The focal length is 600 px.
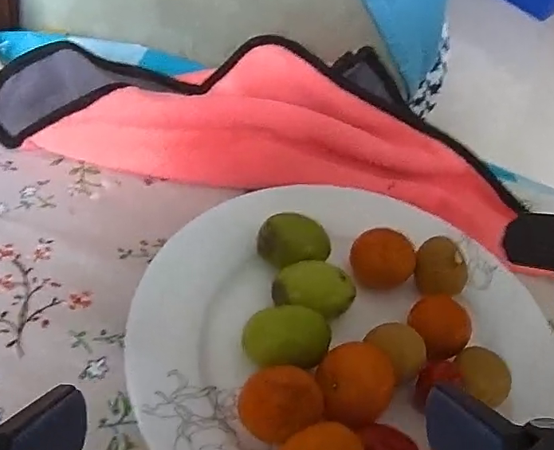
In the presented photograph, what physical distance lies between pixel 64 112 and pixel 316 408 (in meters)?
0.192

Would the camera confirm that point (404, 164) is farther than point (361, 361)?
Yes

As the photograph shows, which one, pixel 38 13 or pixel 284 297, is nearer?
pixel 284 297

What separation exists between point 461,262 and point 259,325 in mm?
110

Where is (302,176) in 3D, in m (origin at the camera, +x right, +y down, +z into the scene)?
(0.014, -0.027, 0.327)

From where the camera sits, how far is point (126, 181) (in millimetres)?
312

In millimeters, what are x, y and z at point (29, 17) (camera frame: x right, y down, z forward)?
(-197, -170, 431)

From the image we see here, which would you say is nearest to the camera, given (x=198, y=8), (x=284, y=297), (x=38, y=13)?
(x=284, y=297)

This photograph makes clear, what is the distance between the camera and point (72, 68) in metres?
0.317

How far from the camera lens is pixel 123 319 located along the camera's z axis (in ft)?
0.818

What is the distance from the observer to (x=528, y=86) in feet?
4.155

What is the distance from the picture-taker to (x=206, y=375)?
233 mm

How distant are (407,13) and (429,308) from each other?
7.94 inches

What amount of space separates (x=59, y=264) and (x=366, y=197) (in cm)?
16.2

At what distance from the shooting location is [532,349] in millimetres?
271

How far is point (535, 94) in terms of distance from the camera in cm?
124.3

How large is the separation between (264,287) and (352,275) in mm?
46

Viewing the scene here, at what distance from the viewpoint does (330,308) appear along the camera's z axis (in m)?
0.252

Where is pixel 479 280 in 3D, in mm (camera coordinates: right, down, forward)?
(106, 28, 298)

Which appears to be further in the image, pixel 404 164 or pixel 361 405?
pixel 404 164

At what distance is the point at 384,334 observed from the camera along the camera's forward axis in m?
0.242

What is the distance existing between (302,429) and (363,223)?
0.436 ft

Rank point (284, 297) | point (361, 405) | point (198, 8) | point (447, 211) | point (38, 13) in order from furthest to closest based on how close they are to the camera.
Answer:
1. point (38, 13)
2. point (198, 8)
3. point (447, 211)
4. point (284, 297)
5. point (361, 405)
